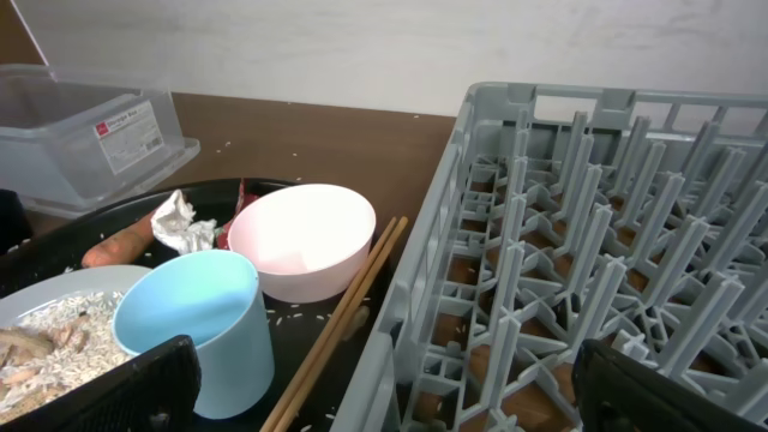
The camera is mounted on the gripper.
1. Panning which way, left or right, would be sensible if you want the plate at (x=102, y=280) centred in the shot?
left
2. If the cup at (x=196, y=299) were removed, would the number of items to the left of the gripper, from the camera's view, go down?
yes
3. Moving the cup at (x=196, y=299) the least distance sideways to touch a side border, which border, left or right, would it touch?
left
